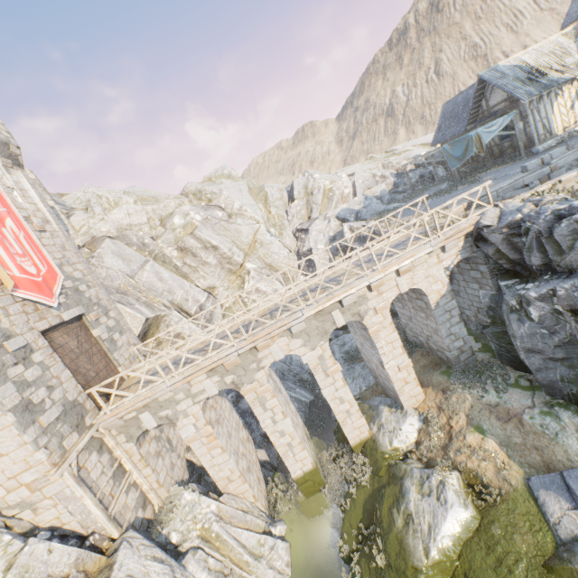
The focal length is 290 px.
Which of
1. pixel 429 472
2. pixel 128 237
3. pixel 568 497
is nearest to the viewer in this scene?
pixel 568 497

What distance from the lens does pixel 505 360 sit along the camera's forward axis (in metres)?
12.8

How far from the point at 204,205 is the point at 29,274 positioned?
1981 cm

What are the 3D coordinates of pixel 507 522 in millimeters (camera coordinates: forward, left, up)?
(8578, -6474, -6930)

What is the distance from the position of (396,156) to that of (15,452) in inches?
1885

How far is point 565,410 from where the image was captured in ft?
33.2

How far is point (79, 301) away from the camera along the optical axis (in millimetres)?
14141

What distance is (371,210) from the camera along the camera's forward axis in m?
27.7

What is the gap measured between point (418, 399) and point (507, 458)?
3914 millimetres

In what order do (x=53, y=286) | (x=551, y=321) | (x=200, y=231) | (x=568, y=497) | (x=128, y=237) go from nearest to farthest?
(x=568, y=497) → (x=551, y=321) → (x=53, y=286) → (x=128, y=237) → (x=200, y=231)

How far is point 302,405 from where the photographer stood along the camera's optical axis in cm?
1877

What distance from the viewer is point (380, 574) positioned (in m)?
9.23

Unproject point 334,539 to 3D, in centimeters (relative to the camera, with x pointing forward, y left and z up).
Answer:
(1149, -181, -997)

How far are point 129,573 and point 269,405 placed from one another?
6.43m

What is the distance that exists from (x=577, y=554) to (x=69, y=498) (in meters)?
14.4

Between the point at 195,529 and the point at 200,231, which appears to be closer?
the point at 195,529

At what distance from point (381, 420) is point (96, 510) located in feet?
38.1

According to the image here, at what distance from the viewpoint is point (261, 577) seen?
10.8 m

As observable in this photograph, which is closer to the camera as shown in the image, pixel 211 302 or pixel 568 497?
pixel 568 497

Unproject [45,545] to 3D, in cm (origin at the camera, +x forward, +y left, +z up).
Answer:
(816, 688, -726)

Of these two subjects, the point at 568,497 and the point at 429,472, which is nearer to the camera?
the point at 568,497

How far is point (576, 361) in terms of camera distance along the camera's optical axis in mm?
9609

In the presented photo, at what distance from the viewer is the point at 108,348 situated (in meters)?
14.5
